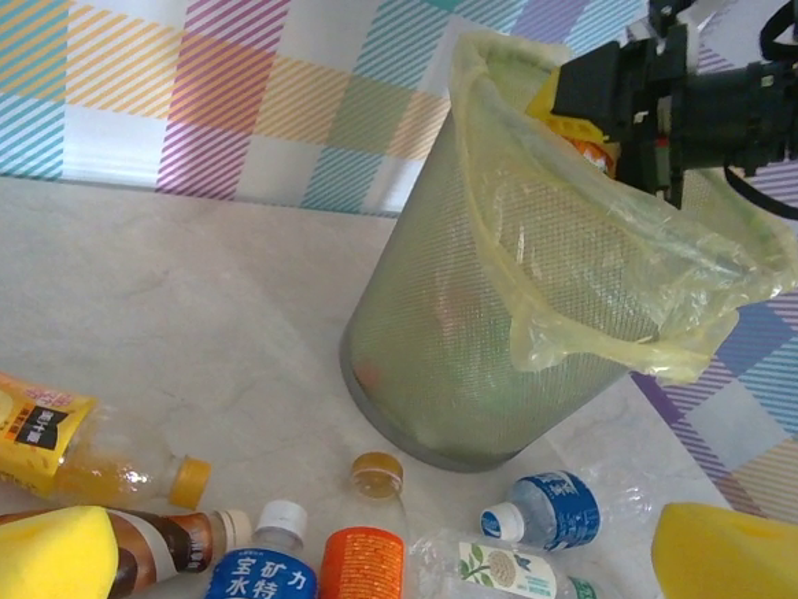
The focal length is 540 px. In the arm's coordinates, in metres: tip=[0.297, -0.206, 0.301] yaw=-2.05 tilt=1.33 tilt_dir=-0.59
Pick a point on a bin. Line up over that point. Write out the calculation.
Bin: pixel (497, 331)
Going straight down, the gripper lands: below the image
Offset right in the image ~ 0.139 m
Offset up in the image ~ 0.231 m
Image right, in the arm's axes = (cos(yaw), sin(yaw)) = (cos(-2.05), sin(-2.05)) = (-0.461, -0.887)
Image up, in the arm's axes = (-sin(yaw), cos(yaw)) = (0.887, -0.461)
Move = offset right * image right + offset up * image up = 0.139 * (-0.461, -0.887) + 0.231 * (0.887, -0.461) = (0.141, -0.230) m
New position = tip + move = (0.297, -0.206) + (0.141, -0.230) = (0.438, -0.436) m
Length of the move = sqrt(0.141**2 + (-0.230)**2) = 0.270 m
Lined up to begin with (within 0.02 m)? 0.270 >= 0.02, so no
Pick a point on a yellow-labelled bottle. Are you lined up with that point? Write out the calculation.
Yellow-labelled bottle: pixel (30, 439)
Going straight down, the gripper lands: below the image
Offset right in the image ~ -0.111 m
Offset up in the image ~ 0.136 m
Image right, in the arm's axes = (cos(yaw), sin(yaw)) = (cos(-2.05), sin(-2.05)) = (-0.461, -0.887)
Image up, in the arm's axes = (-sin(yaw), cos(yaw)) = (0.887, -0.461)
Move = offset right * image right + offset up * image up = -0.111 * (-0.461, -0.887) + 0.136 * (0.887, -0.461) = (0.172, 0.036) m
New position = tip + move = (0.297, -0.206) + (0.172, 0.036) = (0.469, -0.170) m
Length of the move = sqrt(0.172**2 + 0.036**2) = 0.176 m
Lined up (within 0.02 m)? 0.176 >= 0.02, so no
